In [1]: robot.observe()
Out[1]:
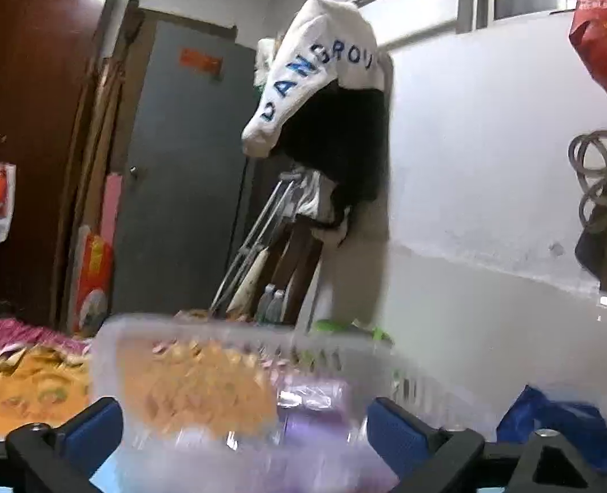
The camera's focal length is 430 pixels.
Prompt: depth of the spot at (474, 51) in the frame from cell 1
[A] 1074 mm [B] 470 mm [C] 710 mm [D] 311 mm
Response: [A]

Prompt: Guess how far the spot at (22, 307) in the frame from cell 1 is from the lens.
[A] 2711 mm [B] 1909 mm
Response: [B]

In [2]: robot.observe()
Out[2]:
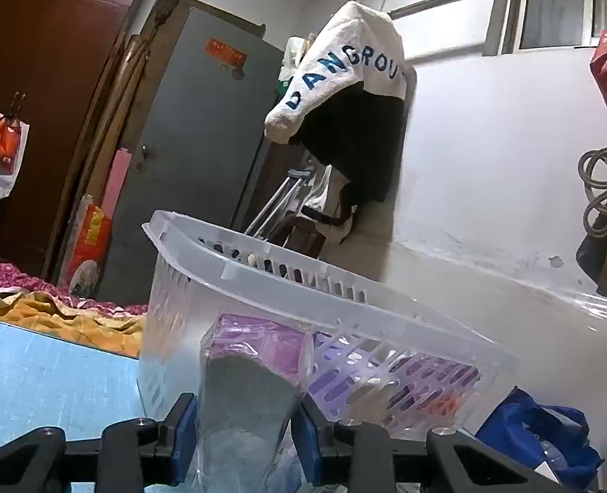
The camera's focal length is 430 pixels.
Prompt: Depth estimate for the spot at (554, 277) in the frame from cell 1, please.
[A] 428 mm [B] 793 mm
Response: [B]

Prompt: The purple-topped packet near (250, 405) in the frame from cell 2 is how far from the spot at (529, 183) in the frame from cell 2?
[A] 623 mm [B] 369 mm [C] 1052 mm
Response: [C]

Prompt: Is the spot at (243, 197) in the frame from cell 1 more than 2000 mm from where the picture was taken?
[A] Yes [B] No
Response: [A]

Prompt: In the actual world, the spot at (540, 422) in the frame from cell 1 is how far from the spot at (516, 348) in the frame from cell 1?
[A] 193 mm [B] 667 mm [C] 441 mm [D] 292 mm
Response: [A]

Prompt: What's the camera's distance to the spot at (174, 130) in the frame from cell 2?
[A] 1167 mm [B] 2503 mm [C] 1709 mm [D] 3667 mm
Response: [B]

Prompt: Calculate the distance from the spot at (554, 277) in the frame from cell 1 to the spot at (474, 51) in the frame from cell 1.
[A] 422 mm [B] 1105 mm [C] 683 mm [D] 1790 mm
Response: [C]

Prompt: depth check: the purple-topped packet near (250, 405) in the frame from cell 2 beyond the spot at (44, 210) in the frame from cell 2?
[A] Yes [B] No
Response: [B]

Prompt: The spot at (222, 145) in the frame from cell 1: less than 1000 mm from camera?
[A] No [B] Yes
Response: [A]

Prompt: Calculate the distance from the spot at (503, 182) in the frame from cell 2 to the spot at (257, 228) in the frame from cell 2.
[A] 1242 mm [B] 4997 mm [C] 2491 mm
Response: [A]

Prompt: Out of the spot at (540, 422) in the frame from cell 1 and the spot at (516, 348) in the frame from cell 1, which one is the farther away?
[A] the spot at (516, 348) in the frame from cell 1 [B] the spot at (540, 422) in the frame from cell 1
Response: [A]

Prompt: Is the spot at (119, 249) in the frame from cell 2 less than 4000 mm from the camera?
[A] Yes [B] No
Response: [A]

